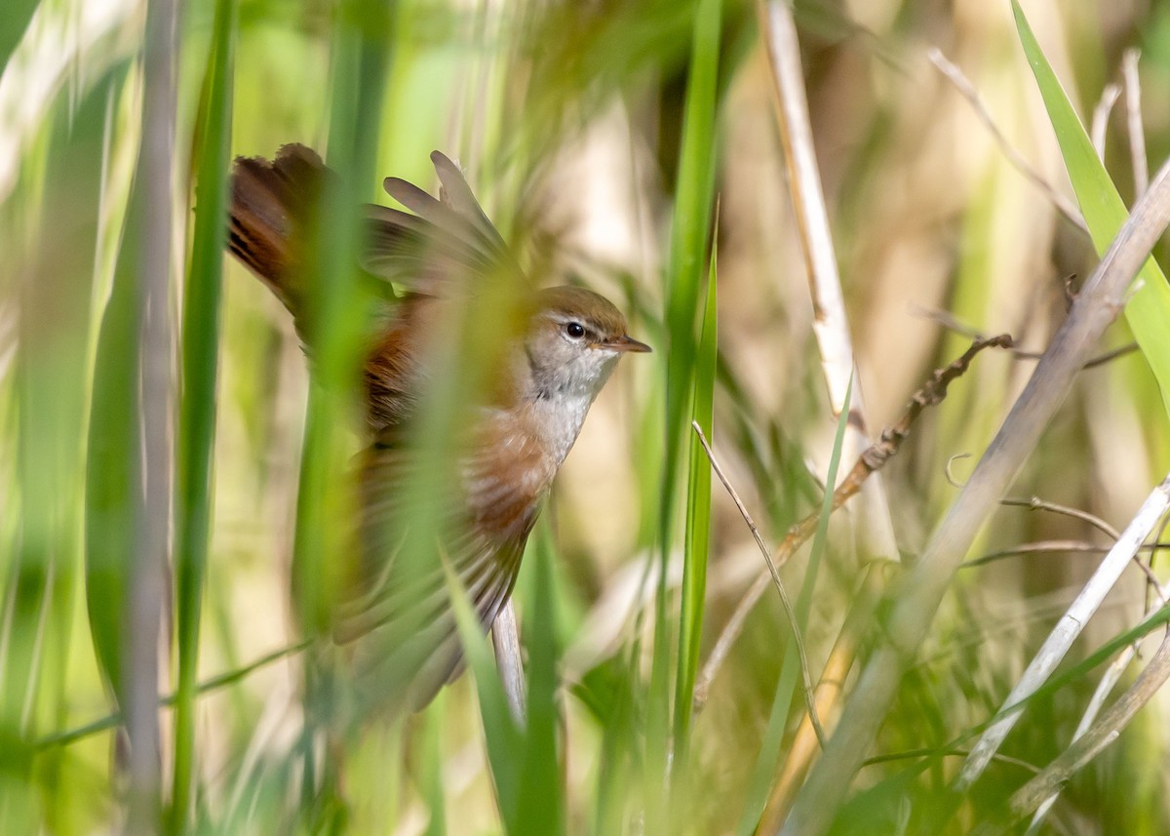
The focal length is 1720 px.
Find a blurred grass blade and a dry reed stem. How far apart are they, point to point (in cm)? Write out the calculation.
Blurred grass blade: pixel (113, 460), depth: about 35.3 cm
Dry reed stem: pixel (842, 496), depth: about 43.3 cm
Offset in the image plane: about 16.2 cm
Depth offset = 43.3 - 35.3 = 8.0 cm
Distance = sqrt(offset in the image plane^2 + depth offset^2) = sqrt(16.2^2 + 8.0^2) = 18.1 cm
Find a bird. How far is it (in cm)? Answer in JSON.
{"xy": [402, 386], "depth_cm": 46.0}
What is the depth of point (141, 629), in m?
0.342
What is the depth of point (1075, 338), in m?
0.361
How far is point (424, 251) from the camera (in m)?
0.459
